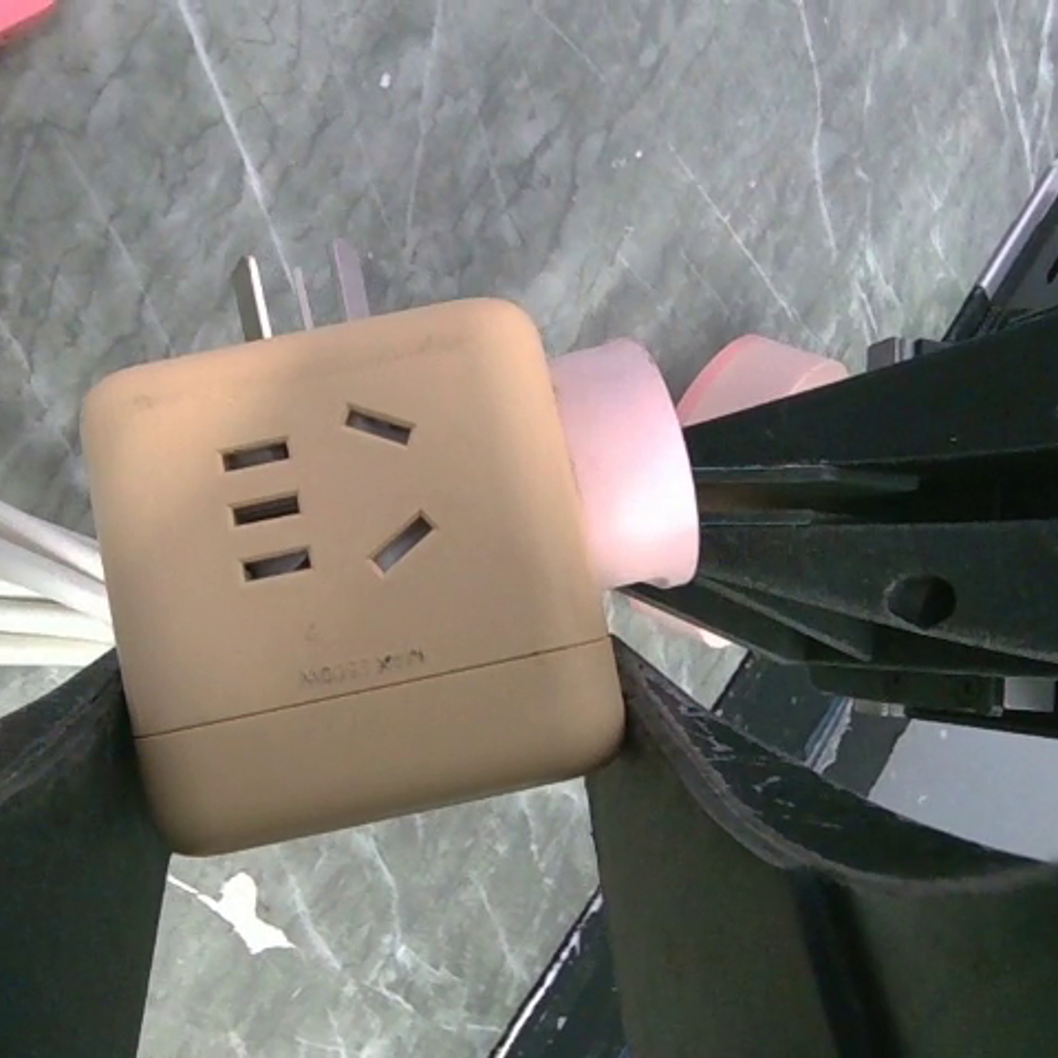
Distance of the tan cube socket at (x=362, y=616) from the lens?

106 mm

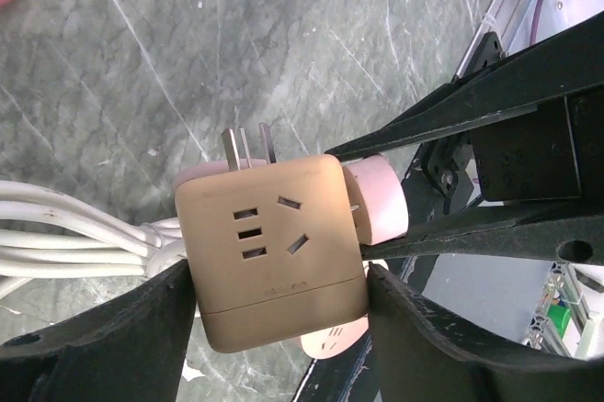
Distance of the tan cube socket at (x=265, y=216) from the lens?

124 mm

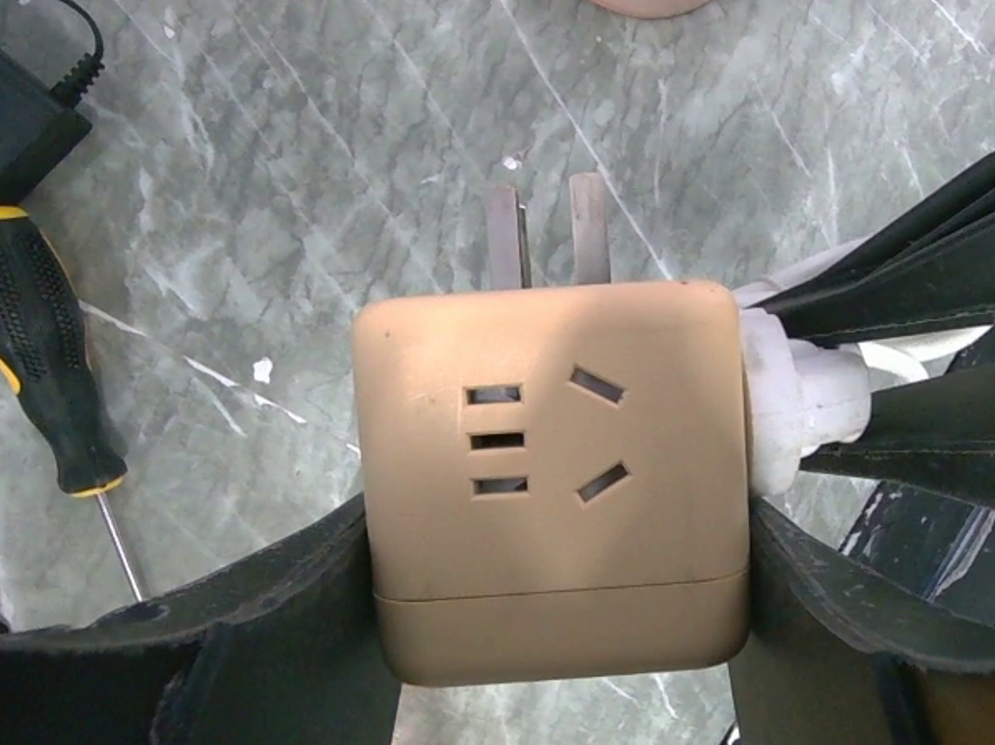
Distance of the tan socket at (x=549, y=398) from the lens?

99 mm

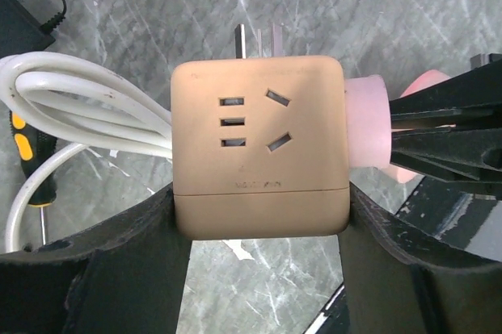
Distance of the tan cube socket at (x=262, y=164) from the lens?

105 mm

